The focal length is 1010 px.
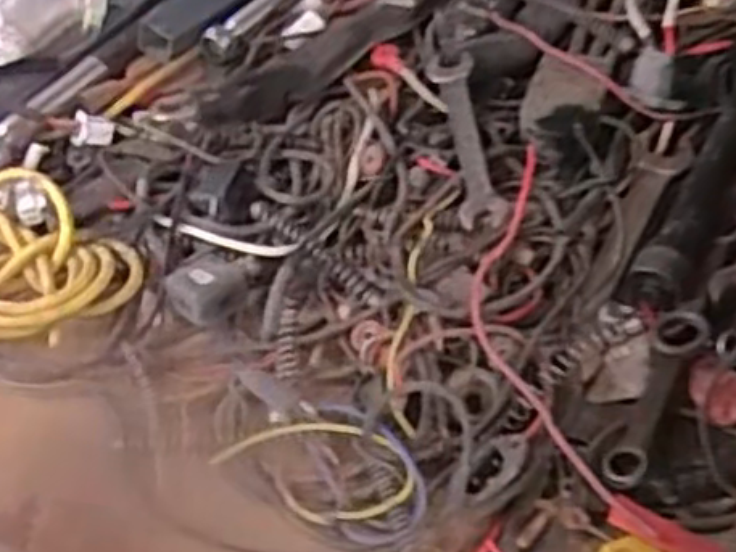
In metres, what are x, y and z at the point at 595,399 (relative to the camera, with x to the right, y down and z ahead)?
(0.113, 0.062, 0.493)

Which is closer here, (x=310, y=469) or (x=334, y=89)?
(x=310, y=469)

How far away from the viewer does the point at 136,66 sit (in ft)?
2.231

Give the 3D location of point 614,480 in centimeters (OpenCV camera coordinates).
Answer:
(11.0, 9.1, 44.2)

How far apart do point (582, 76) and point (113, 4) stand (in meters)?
0.331

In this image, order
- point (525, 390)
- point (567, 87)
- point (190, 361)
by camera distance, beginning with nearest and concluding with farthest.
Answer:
1. point (525, 390)
2. point (190, 361)
3. point (567, 87)

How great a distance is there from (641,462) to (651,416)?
40 mm

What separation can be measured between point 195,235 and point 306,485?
16.9 cm

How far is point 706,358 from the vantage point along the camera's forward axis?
475mm

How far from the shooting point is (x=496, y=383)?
49.5cm

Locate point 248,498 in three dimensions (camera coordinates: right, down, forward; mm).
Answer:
(-55, 105, 482)

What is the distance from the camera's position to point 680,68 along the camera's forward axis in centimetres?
62.2

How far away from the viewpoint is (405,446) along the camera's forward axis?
0.484m

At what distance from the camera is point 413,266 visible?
54.3cm

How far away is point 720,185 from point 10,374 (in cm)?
39.0

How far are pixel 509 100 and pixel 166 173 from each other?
0.703 feet

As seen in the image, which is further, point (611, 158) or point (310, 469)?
point (611, 158)

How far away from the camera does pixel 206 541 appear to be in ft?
1.541

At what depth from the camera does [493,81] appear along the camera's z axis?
2.061 ft

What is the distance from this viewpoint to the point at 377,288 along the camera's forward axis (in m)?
0.546

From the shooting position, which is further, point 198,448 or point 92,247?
point 92,247

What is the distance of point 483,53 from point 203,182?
0.190 metres

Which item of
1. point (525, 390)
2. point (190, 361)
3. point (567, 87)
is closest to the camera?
point (525, 390)
